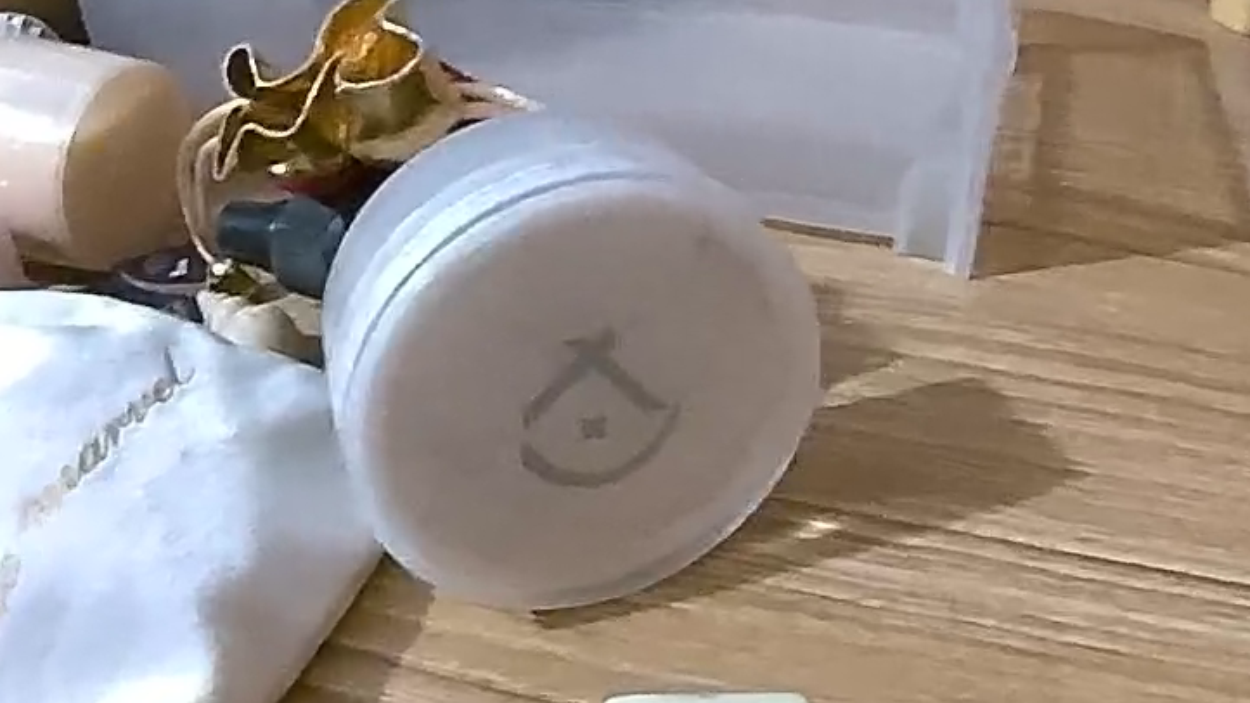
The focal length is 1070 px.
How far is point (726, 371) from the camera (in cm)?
13.6
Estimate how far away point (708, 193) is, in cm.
12.4
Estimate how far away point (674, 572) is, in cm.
15.3
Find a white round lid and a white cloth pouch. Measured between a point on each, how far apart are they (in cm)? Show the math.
White round lid: pixel (573, 385), depth ≈ 12.7 cm
White cloth pouch: pixel (44, 548), depth ≈ 12.3 cm
Gap across the image ≈ 7.5 cm
Depth gap = 12.7 - 12.3 = 0.4 cm
Distance = sqrt(gap across the image^2 + depth gap^2) = sqrt(7.5^2 + 0.4^2) = 7.5 cm
